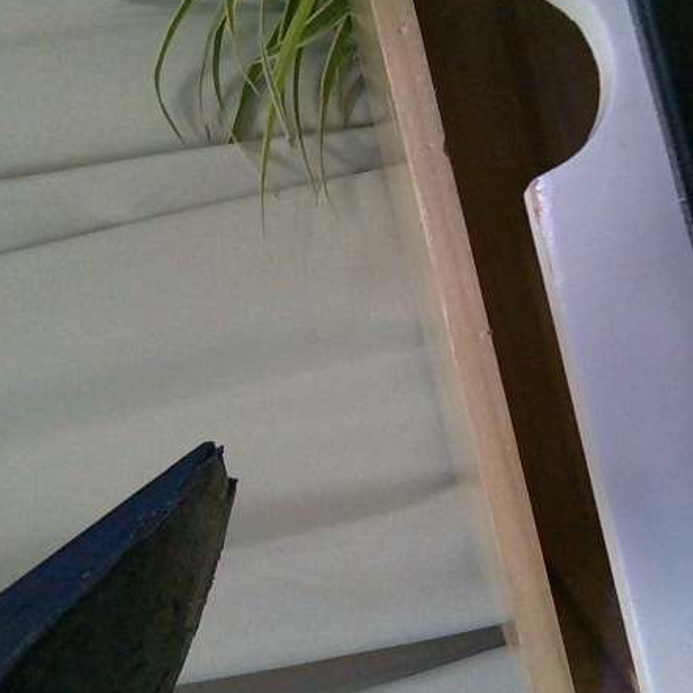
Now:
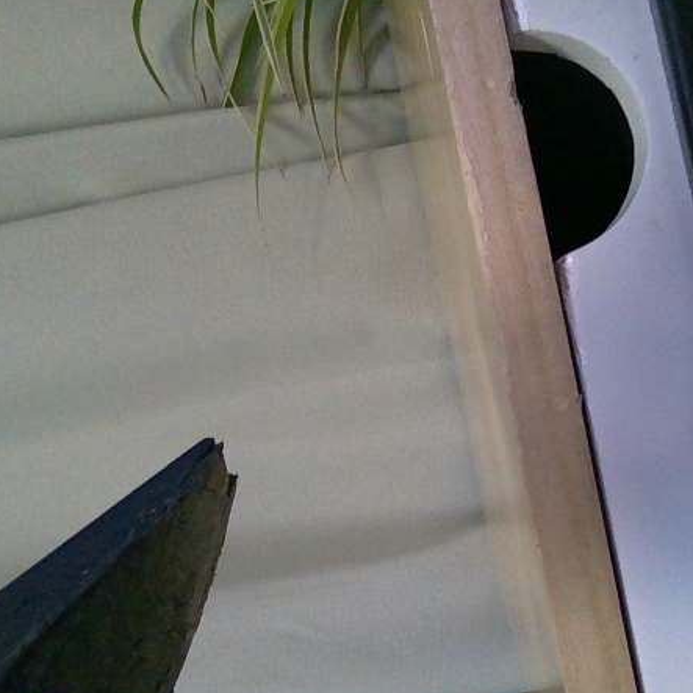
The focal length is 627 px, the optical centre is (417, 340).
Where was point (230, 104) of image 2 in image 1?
[232, 140]
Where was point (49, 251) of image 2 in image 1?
[81, 266]
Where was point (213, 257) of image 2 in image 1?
[221, 268]
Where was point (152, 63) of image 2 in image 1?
[166, 108]
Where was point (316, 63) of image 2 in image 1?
[303, 106]
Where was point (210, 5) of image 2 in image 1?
[215, 62]
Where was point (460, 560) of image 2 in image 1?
[436, 515]
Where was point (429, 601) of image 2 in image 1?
[411, 550]
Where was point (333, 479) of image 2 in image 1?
[327, 452]
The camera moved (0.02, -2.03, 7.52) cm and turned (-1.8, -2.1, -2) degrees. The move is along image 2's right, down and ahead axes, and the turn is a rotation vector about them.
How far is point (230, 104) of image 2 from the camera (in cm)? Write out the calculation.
In image 1: (232, 140)
Lens distortion: small
Without the rotation = (232, 140) rotated by (1.8, 2.1, 2) degrees = (262, 114)
Shift in x = 262 - 230 = 32 px
Pixels from centre = 262 - 417 = -155 px
Depth = (focal length * move right - pixels from centre * move ahead) / shift = (627 * 0.02 - (-155) * 7.52) / 32 = (12.54 - (-1165.6)) / 32 = 1178.14 / 32 = 36.8 cm
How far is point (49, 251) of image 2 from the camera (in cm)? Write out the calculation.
In image 1: (81, 266)
Lens distortion: small
Without the rotation = (81, 266) rotated by (1.8, 2.1, 2) degrees = (112, 236)
Shift in x = 112 - 49 = 63 px
Pixels from centre = 112 - 417 = -305 px
Depth = (focal length * move right - pixels from centre * move ahead) / shift = (627 * 0.02 - (-305) * 7.52) / 63 = (12.54 - (-2293.6)) / 63 = 2306.14 / 63 = 36.6 cm
